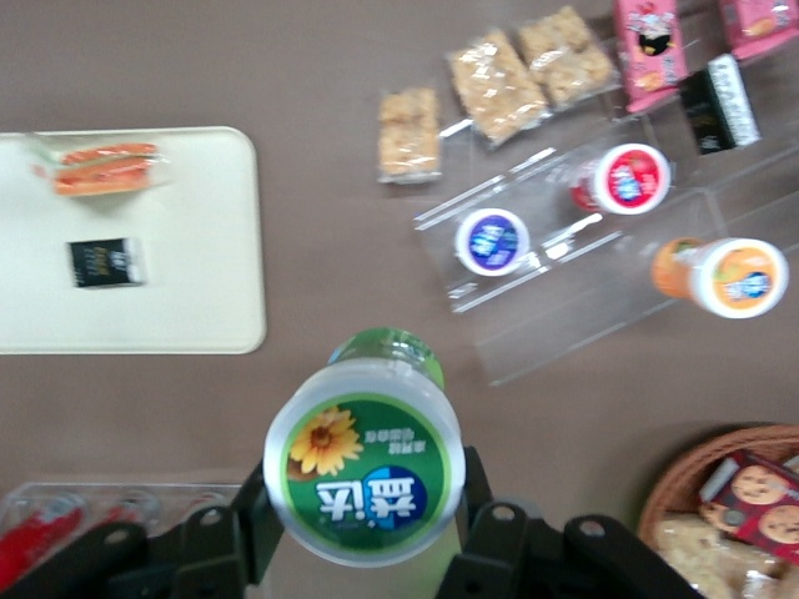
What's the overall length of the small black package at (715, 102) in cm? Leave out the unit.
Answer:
7
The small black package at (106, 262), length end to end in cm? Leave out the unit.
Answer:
8
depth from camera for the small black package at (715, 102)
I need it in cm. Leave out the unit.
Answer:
39
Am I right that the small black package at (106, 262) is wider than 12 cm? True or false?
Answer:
false
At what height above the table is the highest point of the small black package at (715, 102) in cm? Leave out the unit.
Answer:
14
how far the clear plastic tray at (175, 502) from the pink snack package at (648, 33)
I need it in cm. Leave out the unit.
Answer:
75
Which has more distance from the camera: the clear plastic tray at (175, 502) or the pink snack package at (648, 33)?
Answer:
clear plastic tray
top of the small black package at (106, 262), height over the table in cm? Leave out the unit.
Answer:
3
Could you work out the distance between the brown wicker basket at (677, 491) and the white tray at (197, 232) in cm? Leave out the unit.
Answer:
64
